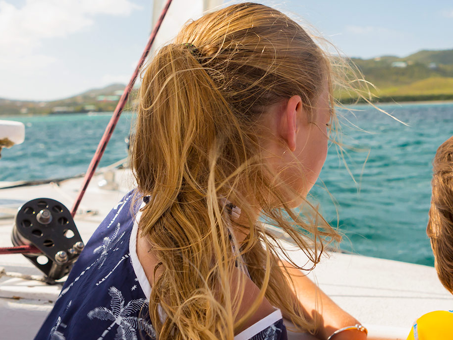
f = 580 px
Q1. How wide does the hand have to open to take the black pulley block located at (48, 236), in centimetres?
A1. Roughly 9.6 centimetres.

